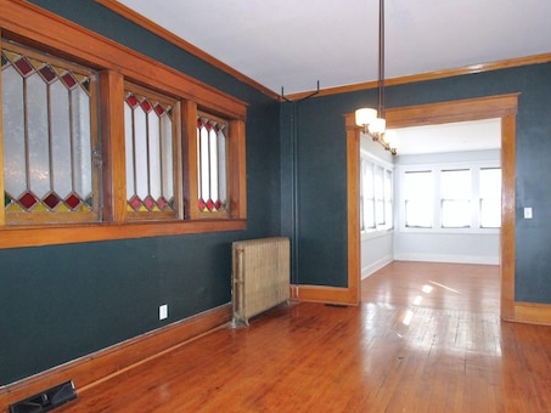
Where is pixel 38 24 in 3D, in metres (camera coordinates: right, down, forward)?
(-1.53, -1.19, 2.55)

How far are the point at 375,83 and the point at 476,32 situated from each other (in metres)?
1.50

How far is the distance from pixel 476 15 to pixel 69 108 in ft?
10.9

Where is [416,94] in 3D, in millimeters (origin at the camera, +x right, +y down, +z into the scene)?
(1749, -1388, 4327)

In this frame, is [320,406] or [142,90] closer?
[320,406]

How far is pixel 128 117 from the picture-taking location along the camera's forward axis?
326 centimetres

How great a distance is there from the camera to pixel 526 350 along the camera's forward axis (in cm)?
300

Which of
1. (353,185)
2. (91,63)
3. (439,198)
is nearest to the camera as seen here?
(91,63)

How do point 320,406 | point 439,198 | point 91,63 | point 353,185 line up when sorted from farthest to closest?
point 439,198
point 353,185
point 91,63
point 320,406

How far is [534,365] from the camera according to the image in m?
2.71

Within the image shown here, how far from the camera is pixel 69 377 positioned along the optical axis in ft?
8.83

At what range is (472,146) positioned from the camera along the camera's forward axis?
7743mm

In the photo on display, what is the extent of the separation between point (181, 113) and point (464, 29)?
277 cm

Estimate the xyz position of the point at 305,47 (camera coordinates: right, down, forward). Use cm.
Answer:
(32, -161, 366)

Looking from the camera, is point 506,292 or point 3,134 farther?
point 506,292

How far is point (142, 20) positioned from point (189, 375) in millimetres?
2931

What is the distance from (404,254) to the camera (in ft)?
28.9

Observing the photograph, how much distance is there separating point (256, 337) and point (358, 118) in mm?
2316

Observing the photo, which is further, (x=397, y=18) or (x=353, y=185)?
(x=353, y=185)

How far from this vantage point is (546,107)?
3.65 m

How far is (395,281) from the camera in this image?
6.26 m

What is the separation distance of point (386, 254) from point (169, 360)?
6126 millimetres

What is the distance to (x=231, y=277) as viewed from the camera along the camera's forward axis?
4.16 metres
